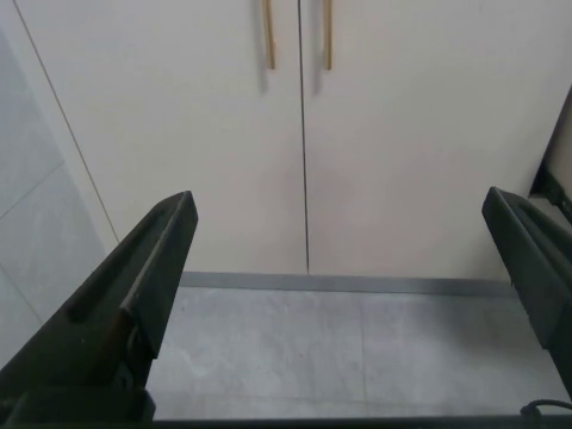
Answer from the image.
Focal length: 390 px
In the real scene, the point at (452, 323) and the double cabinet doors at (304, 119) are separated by 586 millimeters, point to point.
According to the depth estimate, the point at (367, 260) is 822 millimeters from the camera.
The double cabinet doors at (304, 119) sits 631 millimeters from the camera.
